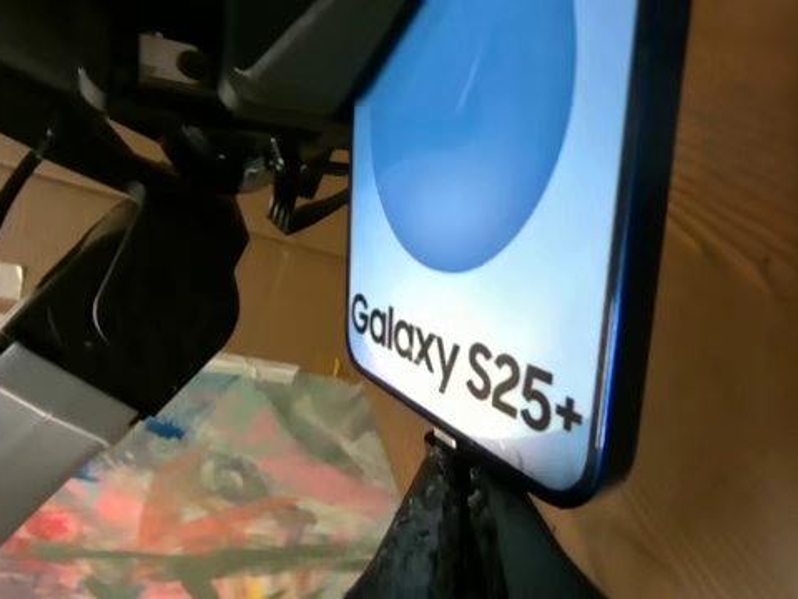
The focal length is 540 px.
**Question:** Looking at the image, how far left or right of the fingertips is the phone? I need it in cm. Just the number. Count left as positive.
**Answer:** -0.9

